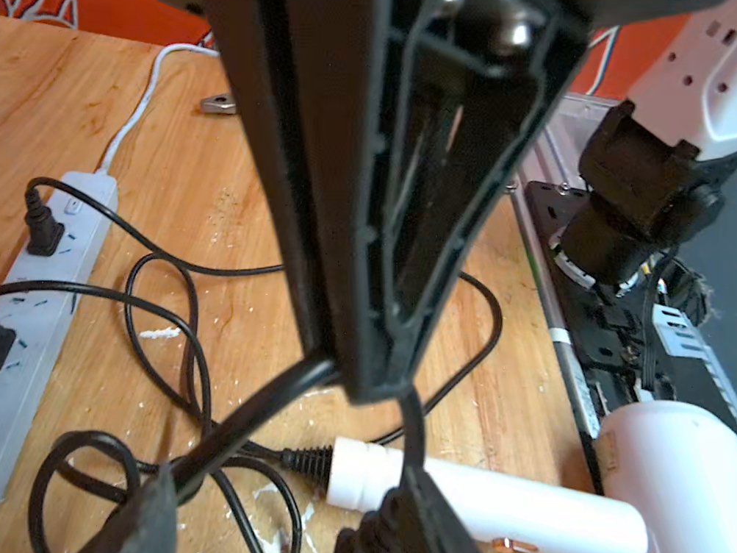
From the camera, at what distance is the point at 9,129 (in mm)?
411

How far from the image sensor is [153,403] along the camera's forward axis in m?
0.305

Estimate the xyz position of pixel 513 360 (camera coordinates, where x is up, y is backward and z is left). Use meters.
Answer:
(-0.055, -0.398, -0.102)

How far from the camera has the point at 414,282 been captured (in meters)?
0.105

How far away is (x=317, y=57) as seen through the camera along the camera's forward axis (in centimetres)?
7.4

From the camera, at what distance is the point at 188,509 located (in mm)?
277

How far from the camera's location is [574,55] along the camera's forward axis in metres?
0.104

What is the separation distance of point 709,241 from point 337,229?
568 millimetres

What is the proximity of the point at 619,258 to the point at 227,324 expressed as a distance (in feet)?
1.005

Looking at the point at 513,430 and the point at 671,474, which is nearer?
the point at 671,474

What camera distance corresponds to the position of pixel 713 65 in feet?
1.066

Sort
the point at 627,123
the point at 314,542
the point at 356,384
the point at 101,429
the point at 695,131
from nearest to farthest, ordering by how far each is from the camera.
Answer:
the point at 356,384, the point at 101,429, the point at 314,542, the point at 695,131, the point at 627,123

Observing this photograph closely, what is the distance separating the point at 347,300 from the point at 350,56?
39 millimetres

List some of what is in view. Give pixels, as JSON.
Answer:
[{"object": "black cord", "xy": [259, 417]}]

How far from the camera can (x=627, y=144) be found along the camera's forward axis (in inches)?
15.02

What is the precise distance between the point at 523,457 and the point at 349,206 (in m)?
0.313

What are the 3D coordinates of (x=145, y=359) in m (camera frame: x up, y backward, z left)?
(-0.051, -0.315, 0.149)

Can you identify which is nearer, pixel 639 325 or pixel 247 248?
pixel 247 248
